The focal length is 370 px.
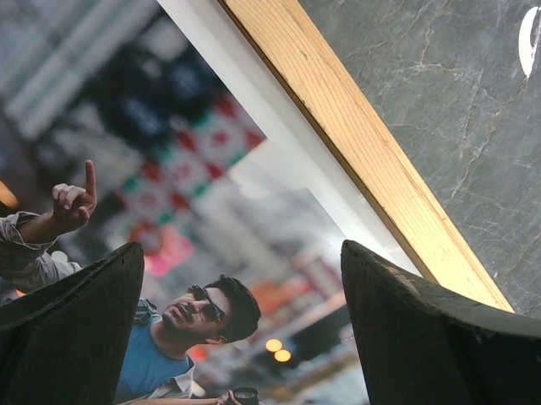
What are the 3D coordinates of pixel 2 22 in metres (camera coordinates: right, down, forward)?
(-0.099, -0.067, 0.128)

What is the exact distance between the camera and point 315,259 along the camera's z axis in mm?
172

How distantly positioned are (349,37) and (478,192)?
0.290 ft

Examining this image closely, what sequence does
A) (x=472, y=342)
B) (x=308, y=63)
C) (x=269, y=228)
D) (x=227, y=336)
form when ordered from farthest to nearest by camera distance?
(x=227, y=336), (x=269, y=228), (x=308, y=63), (x=472, y=342)

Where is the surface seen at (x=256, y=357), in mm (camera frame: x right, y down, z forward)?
(-8, 83, 194)

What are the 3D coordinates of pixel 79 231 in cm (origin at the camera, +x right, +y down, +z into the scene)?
(-8.8, 1.3, 16.2)

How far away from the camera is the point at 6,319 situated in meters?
0.07

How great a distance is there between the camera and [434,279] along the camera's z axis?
0.16m

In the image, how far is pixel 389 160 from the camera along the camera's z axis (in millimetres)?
146

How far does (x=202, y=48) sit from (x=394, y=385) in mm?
127

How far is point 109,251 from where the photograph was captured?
16.7cm

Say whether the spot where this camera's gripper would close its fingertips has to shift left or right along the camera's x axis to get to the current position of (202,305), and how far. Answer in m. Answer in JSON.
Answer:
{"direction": "left", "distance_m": 0.022}

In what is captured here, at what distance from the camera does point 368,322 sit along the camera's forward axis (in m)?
0.12

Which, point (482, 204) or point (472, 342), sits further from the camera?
point (482, 204)

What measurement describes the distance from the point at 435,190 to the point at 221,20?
4.47 inches

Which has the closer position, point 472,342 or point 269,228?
point 472,342

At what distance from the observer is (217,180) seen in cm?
15.5

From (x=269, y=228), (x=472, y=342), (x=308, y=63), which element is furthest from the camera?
(x=269, y=228)

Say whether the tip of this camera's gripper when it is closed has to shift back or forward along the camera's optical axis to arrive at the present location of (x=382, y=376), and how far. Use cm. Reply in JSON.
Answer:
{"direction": "back", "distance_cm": 4.2}

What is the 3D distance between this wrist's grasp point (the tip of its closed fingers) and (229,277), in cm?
3.2

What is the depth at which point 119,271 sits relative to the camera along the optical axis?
0.384 ft

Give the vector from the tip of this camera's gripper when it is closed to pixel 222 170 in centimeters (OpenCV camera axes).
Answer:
(-0.8, -3.3, 0.5)

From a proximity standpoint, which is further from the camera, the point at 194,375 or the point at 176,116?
the point at 194,375

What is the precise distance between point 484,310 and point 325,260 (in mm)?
93

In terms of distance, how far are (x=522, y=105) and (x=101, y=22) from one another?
0.17m

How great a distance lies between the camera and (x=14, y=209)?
15.7cm

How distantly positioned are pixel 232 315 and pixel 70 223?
9.0cm
